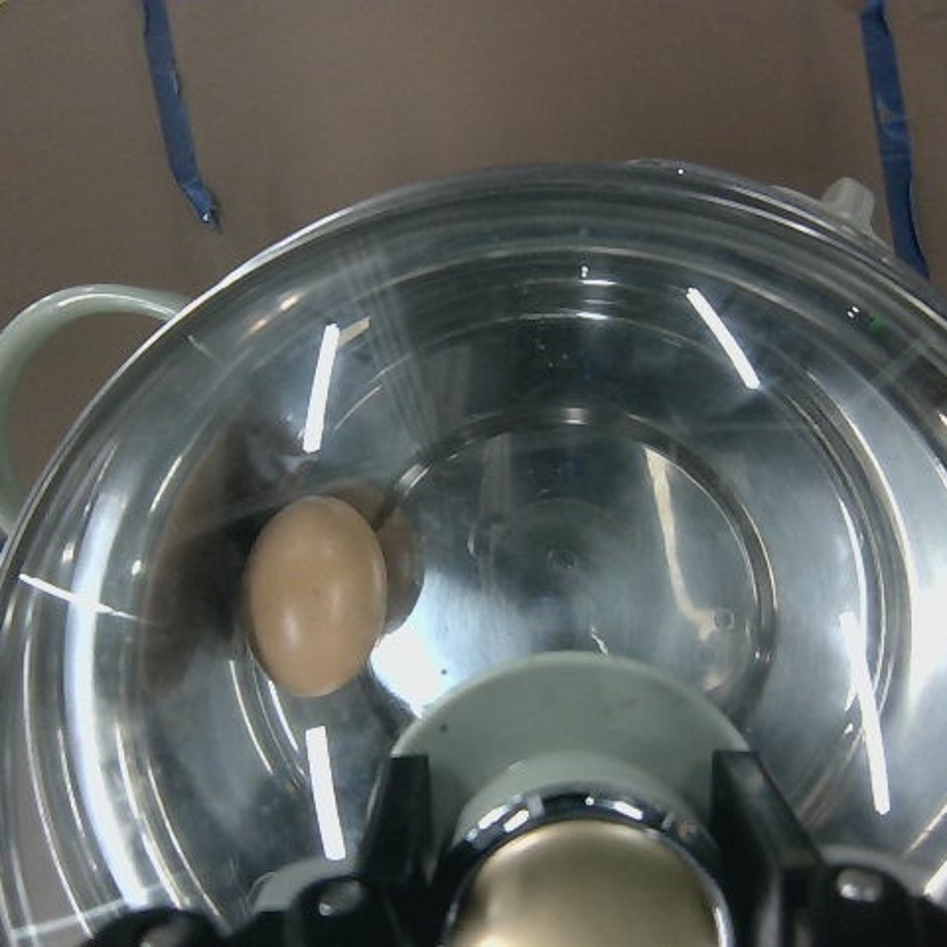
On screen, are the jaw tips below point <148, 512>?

yes

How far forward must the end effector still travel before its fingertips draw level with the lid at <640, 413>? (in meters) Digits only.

0.123

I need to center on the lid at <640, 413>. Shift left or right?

right

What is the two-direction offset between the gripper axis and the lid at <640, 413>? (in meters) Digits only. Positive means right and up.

0.030, 0.066

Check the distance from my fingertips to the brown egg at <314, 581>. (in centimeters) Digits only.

12.3

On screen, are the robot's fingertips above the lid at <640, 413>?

no

